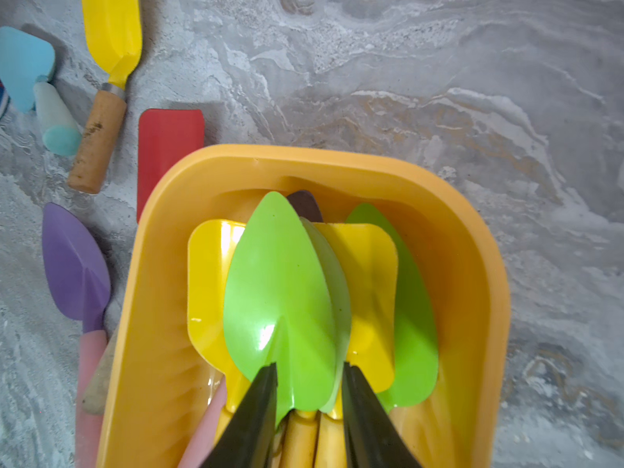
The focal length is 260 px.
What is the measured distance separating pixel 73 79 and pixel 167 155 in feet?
0.562

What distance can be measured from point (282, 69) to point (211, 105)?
0.064 meters

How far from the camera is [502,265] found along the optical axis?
8.6 centimetres

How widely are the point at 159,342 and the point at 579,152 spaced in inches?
9.68

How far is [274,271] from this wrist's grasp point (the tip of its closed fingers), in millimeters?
46

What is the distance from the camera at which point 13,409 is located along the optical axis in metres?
0.263

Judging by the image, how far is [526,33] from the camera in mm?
144

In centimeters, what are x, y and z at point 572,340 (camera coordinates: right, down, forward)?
(13.1, 5.0, 13.2)

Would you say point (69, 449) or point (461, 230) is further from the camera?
point (69, 449)

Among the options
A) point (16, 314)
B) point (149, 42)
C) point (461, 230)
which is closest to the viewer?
point (461, 230)

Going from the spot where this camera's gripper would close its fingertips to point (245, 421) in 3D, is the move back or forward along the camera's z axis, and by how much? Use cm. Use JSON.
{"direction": "back", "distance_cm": 2.8}

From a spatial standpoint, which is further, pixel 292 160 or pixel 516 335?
pixel 516 335

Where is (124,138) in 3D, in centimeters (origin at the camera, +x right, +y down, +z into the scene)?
(-17.0, -8.1, 23.6)

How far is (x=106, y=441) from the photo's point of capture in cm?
13.4

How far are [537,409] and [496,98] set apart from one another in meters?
0.156

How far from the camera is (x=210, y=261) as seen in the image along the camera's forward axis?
14.0 cm

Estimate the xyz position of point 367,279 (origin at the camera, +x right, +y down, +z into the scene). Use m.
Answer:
(0.026, 0.020, 0.123)

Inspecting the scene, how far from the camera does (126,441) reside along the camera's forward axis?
0.462 ft

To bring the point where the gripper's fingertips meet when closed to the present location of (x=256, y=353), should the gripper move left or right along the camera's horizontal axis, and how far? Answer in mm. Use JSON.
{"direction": "left", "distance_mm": 28}

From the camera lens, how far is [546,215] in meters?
0.138

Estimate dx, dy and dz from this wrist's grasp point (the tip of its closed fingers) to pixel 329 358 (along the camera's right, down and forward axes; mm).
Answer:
(7, 3, 22)

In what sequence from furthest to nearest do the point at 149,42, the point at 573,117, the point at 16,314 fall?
the point at 16,314 > the point at 149,42 > the point at 573,117

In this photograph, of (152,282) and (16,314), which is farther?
(16,314)

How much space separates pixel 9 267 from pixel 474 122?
447 millimetres

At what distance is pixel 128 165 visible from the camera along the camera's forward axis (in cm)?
23.3

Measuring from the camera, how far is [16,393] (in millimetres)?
263

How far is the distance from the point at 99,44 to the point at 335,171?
27.1 cm
